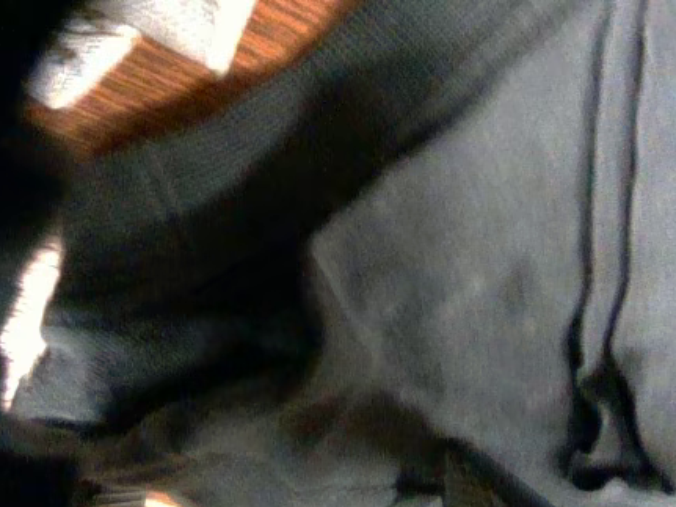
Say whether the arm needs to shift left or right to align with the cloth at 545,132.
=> right
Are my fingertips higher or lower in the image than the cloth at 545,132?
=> lower
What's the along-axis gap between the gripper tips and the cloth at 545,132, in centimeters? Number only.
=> 2.7
